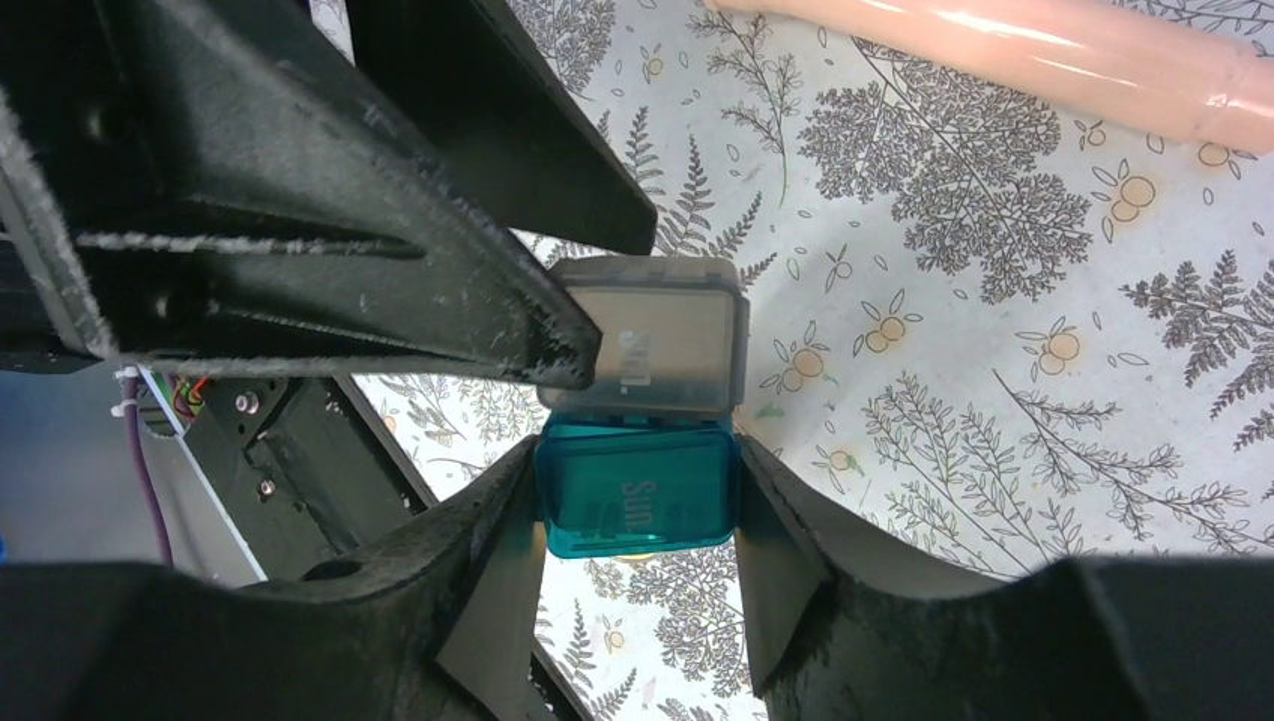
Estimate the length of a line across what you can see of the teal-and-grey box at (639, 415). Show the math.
Actual span ≈ 5.7 cm
Edge pixels: (632, 553), (649, 257)
Apparent span = √((649 - 632)² + (553 - 257)²) = 296 px
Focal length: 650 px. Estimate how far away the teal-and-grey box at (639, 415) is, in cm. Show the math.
Depth = focal length · actual span / apparent span = 650 · 5.7 / 296 = 12.5 cm
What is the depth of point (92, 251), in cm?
9.6
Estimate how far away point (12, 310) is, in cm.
30.5
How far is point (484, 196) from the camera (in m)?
0.16
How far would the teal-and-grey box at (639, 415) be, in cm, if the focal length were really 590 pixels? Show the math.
Depth = focal length · actual span / apparent span = 590 · 5.7 / 296 = 11.4 cm
